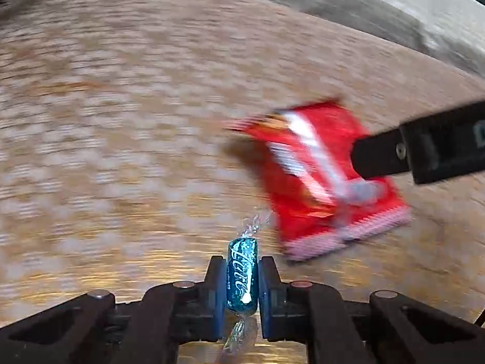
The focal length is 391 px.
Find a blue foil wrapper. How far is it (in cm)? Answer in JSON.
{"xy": [243, 279], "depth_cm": 13.7}
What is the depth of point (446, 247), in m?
0.237
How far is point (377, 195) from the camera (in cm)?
23.5
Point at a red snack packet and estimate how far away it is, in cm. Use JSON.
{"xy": [318, 186], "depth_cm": 21.6}
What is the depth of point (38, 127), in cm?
24.1
